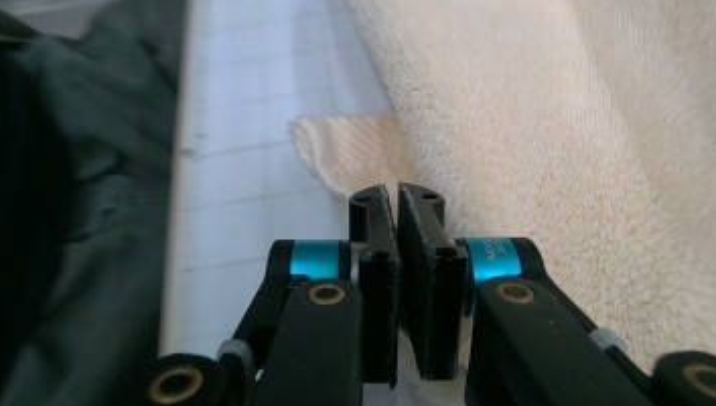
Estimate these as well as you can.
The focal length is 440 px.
Measure how far the surface at (x=149, y=309) and the surface at (x=611, y=7) are from each other. (Unit: inches)
8.6 in.
what is distance of the surface at (x=611, y=7) to the camera
(Unit: inches)
6.3 in.
Quick one: the surface at (x=149, y=266) nearer the lens than the surface at (x=23, y=7)? Write 1 for yes and 0 for no.
1
